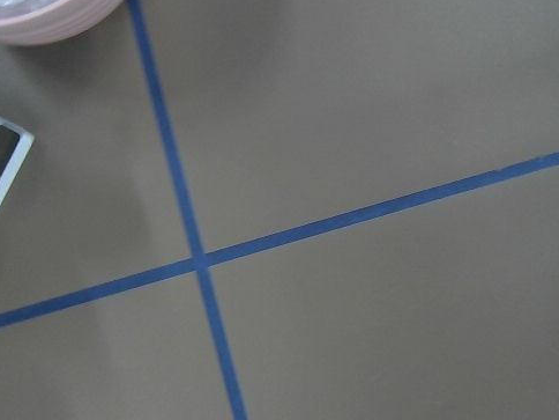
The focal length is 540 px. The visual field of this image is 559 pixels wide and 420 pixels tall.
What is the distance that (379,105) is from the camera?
16.25 inches

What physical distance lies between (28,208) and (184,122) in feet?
0.434

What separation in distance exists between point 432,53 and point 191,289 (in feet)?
0.843

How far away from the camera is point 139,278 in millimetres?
396

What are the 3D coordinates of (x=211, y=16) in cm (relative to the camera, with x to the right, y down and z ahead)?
(-5.2, -14.8, 42.4)

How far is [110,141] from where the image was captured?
1.346ft

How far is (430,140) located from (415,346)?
15.5 cm

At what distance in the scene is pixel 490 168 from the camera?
0.405m

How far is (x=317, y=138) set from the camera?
0.410 m

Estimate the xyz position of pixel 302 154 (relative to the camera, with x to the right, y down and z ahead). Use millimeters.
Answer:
(17, -42, 408)

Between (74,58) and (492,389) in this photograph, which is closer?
(492,389)

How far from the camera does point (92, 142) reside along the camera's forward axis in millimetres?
410

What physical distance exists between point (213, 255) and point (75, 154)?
0.421 ft

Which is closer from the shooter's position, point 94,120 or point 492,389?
point 492,389

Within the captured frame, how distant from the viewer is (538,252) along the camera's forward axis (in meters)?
0.395

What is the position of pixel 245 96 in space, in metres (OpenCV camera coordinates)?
(-0.026, -0.086, 0.415)

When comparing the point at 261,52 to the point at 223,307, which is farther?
the point at 261,52

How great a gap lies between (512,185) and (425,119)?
0.269ft

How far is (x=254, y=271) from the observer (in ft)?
1.299

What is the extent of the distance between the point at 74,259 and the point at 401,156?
0.837 feet

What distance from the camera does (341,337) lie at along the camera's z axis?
38.9 cm
